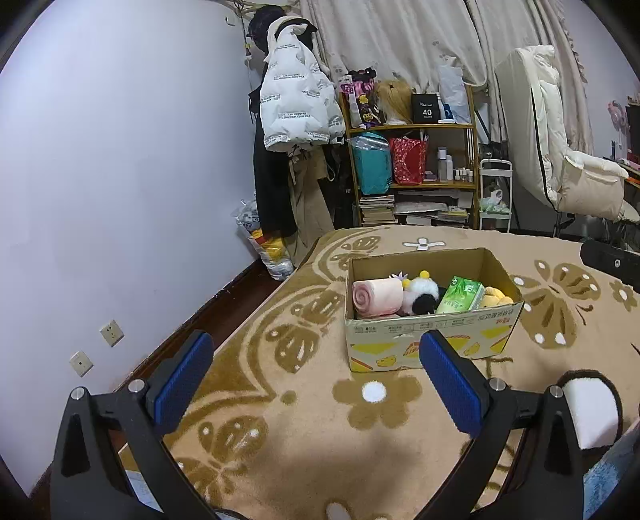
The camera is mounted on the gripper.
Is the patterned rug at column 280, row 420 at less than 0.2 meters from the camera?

no

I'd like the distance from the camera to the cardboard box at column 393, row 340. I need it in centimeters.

28.1 centimeters

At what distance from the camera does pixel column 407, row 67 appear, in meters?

1.015 meters

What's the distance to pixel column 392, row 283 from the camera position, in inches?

13.3 inches

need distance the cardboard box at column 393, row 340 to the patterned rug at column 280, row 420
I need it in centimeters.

17.9 centimeters

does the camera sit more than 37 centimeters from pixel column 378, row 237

yes

